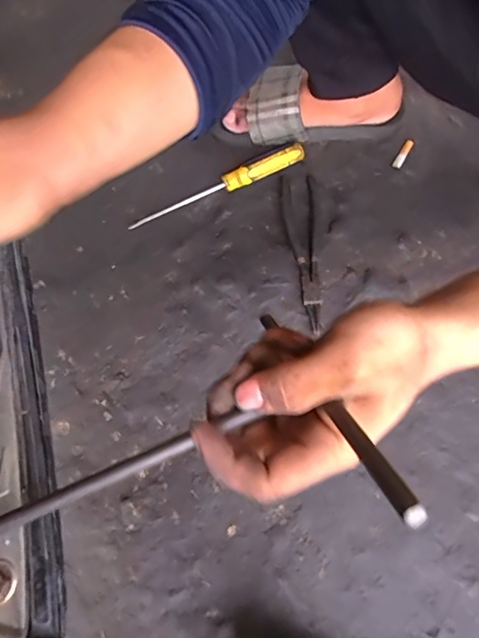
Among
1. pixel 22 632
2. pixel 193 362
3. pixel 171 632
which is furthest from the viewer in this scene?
pixel 193 362

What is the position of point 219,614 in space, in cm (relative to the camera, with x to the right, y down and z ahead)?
(-2.0, 30.4, 47.2)

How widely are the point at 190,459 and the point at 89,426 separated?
127mm

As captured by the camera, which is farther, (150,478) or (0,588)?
(150,478)

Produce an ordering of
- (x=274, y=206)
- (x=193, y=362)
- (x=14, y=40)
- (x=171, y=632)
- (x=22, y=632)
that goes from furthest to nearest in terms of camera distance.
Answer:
(x=14, y=40), (x=274, y=206), (x=193, y=362), (x=171, y=632), (x=22, y=632)

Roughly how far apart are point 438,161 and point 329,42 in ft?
0.85

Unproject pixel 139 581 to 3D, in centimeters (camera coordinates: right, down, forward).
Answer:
(-10.5, 27.7, 48.7)

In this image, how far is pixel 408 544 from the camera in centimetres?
47.6

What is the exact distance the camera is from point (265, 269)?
1.964 ft

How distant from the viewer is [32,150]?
21.0cm

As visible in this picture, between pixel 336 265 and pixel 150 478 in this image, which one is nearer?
pixel 150 478

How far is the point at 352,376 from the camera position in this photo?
20.7 centimetres

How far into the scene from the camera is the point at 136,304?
1.938 ft

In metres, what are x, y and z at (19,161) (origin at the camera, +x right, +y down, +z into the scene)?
(-0.097, -0.070, 0.205)

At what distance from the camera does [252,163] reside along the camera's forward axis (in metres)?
0.62

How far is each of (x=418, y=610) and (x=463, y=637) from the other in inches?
1.87

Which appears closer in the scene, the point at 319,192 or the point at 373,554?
the point at 373,554

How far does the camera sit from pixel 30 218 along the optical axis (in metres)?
0.21

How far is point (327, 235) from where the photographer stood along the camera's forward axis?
1.990ft

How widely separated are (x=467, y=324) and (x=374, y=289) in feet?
1.13

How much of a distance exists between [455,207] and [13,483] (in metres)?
0.62

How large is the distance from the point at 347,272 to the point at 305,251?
59mm

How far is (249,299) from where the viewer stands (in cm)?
58.9
